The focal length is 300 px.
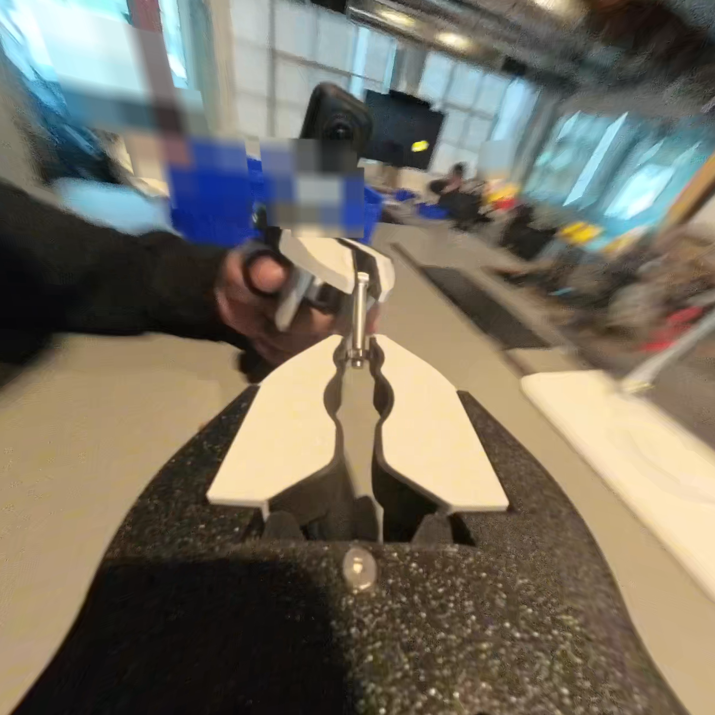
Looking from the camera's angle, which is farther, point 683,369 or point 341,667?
point 683,369

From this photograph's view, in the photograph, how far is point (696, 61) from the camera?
4156 mm

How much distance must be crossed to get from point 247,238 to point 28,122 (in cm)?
414.0

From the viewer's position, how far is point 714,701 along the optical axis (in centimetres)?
14.5

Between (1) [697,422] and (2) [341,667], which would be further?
(1) [697,422]

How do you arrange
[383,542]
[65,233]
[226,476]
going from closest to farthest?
[226,476]
[383,542]
[65,233]

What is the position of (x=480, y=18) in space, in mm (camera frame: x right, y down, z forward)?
(1671, -4619, 4086)

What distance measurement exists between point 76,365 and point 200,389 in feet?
0.299

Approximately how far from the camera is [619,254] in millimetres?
3233

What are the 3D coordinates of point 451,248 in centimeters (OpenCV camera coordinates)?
(22.2, -25.7, 70.5)

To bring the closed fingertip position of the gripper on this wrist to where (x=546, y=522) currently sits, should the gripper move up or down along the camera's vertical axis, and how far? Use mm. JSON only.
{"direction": "down", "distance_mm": 43}

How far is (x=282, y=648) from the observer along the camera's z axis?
0.133 ft

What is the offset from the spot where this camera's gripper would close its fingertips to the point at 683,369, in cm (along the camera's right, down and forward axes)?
(78.1, 3.9, 57.4)

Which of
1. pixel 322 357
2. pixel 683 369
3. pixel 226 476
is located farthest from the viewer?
pixel 683 369

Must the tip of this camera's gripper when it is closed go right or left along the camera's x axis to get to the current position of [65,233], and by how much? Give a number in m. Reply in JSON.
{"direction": "left", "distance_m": 0.216}

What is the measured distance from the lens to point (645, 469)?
0.831 ft

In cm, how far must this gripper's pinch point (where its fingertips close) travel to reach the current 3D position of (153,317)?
20.1

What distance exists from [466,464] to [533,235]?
328.5cm

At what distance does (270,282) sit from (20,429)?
17.2 centimetres

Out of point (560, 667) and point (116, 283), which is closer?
point (560, 667)

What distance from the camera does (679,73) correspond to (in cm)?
434.4

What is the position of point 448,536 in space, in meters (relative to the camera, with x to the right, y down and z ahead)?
(0.017, 0.034, 0.056)

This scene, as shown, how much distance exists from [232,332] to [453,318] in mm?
284

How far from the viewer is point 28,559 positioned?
132mm

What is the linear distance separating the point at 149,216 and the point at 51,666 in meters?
0.609

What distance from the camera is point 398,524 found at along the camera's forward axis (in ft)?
0.584

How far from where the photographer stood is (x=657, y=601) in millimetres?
175
